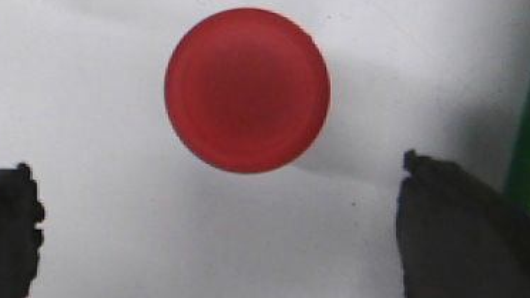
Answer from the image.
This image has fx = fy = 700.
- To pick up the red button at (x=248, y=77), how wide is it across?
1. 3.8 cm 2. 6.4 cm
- 1.
